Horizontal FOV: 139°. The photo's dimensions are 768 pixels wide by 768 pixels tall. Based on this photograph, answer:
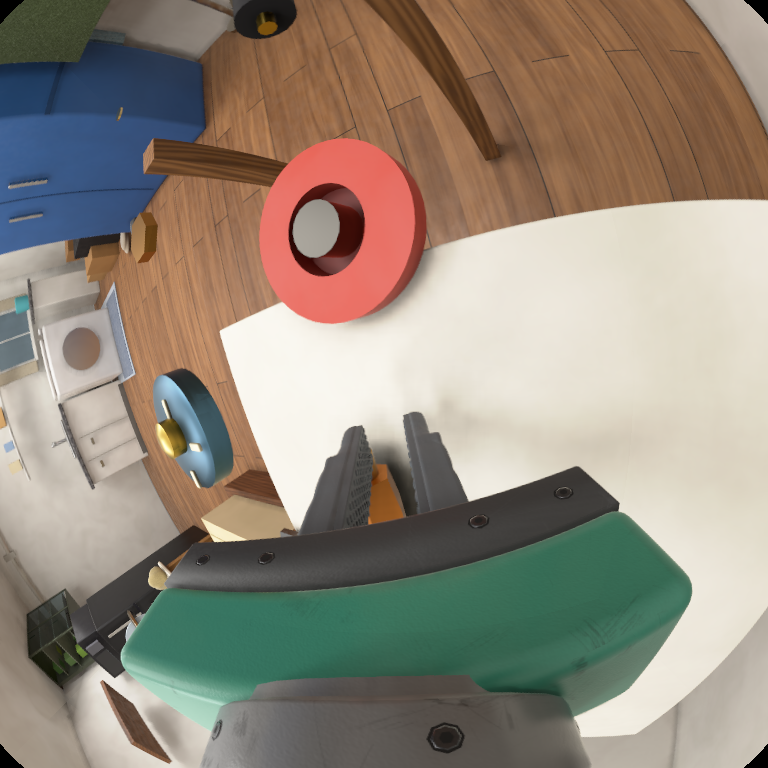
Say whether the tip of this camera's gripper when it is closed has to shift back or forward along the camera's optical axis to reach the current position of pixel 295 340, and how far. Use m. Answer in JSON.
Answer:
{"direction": "forward", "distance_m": 0.055}

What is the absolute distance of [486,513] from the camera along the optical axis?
64mm

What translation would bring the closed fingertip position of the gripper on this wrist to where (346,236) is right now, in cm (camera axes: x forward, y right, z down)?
(-1.2, -2.4, -11.8)

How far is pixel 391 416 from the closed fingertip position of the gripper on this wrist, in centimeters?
3.6

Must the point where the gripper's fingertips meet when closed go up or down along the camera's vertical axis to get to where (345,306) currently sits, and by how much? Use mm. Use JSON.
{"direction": "up", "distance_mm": 78}

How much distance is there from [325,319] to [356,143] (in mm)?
112

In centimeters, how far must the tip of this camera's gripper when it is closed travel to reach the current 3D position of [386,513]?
6.1

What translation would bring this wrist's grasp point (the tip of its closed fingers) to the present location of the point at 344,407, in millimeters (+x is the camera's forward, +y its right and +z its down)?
(53, -32, -14)

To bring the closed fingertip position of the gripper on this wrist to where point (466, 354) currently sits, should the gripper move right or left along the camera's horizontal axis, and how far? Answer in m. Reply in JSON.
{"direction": "right", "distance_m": 0.046}

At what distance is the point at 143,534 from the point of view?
3294mm

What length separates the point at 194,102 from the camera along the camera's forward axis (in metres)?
1.054

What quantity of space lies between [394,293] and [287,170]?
115 mm

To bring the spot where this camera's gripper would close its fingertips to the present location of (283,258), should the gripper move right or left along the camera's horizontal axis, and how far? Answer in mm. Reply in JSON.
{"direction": "left", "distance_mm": 70}

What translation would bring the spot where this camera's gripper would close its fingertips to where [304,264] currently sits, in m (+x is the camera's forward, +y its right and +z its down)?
(0.014, -0.055, -0.111)

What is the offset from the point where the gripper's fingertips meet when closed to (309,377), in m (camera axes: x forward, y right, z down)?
(0.060, -0.060, -0.037)

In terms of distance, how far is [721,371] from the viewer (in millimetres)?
104

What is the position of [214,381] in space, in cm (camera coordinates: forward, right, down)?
(172.0, -101.7, -1.5)

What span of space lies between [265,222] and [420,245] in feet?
0.377

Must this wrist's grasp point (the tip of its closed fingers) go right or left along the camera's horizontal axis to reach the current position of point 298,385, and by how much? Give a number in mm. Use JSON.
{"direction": "left", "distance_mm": 72}

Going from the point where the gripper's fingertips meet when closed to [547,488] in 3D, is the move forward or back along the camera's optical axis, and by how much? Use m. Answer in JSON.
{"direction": "back", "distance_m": 0.118}
